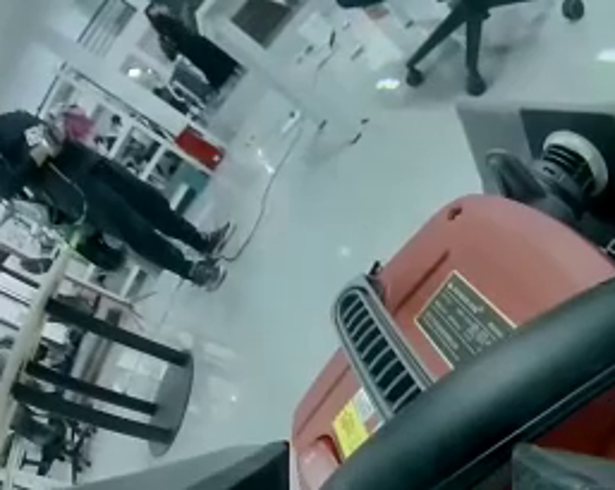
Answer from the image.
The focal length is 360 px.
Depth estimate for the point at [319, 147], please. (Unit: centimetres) I'd say 180.4 cm.
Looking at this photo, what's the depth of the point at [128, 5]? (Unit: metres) It's 5.058 m away.
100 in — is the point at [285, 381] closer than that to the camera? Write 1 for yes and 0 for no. 1
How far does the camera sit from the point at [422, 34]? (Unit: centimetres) Maybe 154.7 cm.
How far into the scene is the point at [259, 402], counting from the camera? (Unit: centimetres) The depth is 114.6 cm.
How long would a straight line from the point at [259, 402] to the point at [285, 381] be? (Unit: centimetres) Somewhere around 15.5 cm.
